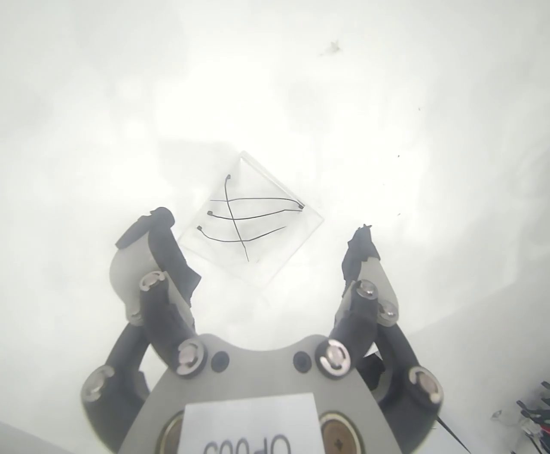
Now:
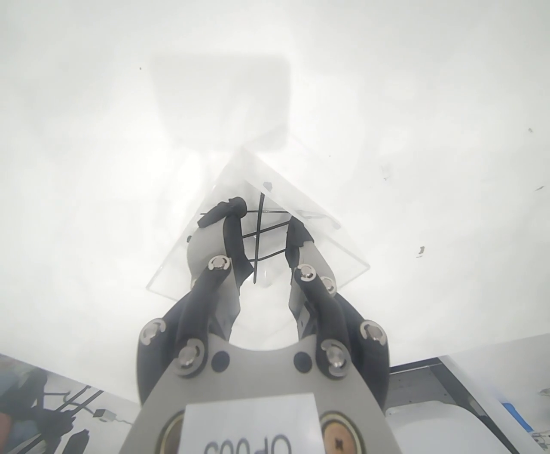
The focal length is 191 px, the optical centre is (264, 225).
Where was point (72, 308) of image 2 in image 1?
[65, 320]
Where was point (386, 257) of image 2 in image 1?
[328, 259]
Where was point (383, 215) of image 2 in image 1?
[322, 229]
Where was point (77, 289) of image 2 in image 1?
[79, 297]
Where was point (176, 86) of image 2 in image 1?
[203, 151]
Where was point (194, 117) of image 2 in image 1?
[211, 167]
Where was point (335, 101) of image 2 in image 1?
[289, 165]
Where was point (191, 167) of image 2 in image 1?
[204, 196]
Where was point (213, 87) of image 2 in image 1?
[224, 154]
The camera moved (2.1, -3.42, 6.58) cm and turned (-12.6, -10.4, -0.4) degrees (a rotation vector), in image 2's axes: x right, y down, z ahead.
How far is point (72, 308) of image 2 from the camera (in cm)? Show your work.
Match in image 1: (65, 320)
Lens distortion: small
Corrected for the turn = (65, 320) rotated by (12.6, 10.4, 0.4) degrees = (136, 262)
Shift in x = 136 − 72 = 64 px
Pixels from centre = 136 − 264 = -128 px
Depth = (focal length × move right − pixels from centre × move ahead) / shift = (191 × 2.1 − (-128) × 6.58) / 64 = (401.1 − (-842.24)) / 64 = 1243.34 / 64 = 19.4 cm
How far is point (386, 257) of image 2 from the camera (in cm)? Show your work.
Match in image 1: (328, 259)
Lens distortion: small
Corrected for the turn = (328, 259) rotated by (12.6, 10.4, 0.4) degrees = (368, 218)
Shift in y = 218 − 257 = -39 px
Pixels from centre = 218 − 225 = -7 px
Depth = (focal length × move down − pixels from centre × move ahead) / shift = (191 × (-3.42) − (-7) × 6.58) / (-39) = (-653.22 − (-46.06)) / (-39) = -607.16 / (-39) = 15.6 cm
